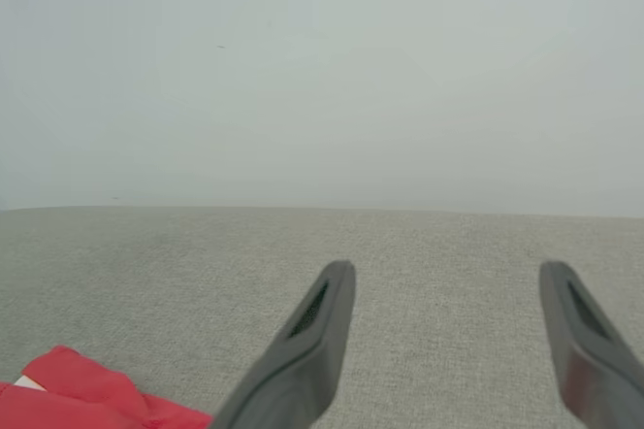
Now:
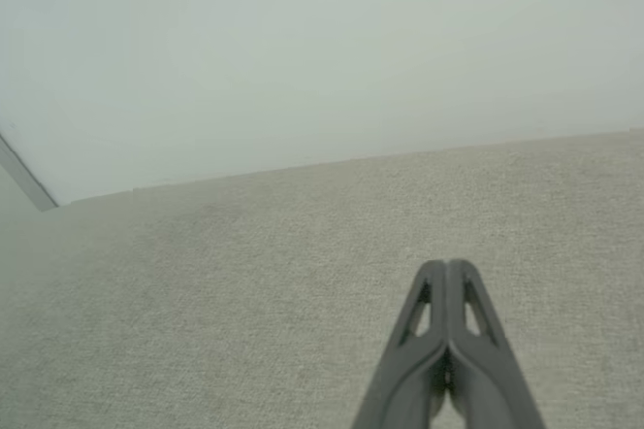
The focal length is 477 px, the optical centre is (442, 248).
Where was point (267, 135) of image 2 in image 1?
[229, 170]
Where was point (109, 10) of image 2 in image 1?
[89, 27]
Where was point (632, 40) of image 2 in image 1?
[586, 134]
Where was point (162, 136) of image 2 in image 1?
[121, 155]
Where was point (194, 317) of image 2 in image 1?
[125, 354]
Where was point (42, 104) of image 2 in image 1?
out of view
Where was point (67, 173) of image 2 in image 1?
[12, 177]
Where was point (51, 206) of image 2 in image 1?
out of view
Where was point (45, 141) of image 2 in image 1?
out of view
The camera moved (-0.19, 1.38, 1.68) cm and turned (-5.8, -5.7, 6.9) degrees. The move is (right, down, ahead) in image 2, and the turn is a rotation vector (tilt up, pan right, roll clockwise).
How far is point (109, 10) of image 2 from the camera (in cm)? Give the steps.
Match in image 1: (89, 27)
Lens distortion: too large to triangulate
Depth ≈ 63.9 cm
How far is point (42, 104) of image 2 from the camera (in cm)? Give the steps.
Match in image 1: out of view, so can't triangulate
Depth ≈ 76.1 cm
